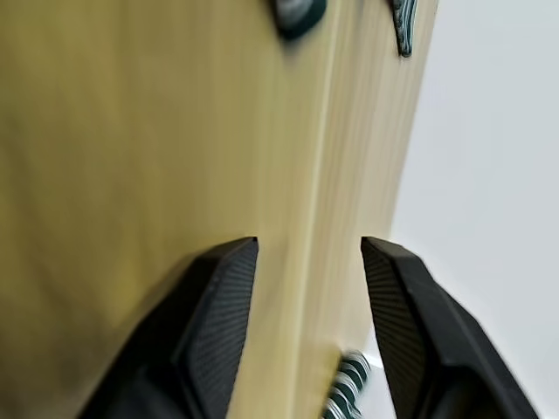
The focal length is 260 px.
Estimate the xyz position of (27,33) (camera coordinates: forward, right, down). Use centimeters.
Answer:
(4.3, -4.3, -3.2)

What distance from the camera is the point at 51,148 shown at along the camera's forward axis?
0.050 metres

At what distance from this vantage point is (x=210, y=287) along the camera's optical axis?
0.066m

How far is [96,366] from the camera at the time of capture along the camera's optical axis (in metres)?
0.064

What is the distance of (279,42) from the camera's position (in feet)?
0.315

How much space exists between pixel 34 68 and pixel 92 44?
1.2 centimetres

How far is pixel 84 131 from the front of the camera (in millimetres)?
54

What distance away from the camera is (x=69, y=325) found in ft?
0.186

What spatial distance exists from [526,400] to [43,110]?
0.102 m

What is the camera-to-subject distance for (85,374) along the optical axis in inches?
2.43

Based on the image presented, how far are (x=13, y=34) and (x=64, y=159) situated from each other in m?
0.021

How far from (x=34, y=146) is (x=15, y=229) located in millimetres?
15

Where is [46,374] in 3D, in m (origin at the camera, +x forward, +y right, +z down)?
(0.054, -0.050, 0.032)

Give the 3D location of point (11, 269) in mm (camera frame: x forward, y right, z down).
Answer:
(48, -50, 9)

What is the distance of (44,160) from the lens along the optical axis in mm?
49

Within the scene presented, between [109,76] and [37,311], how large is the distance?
0.162 feet

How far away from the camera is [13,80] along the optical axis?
4.3 centimetres
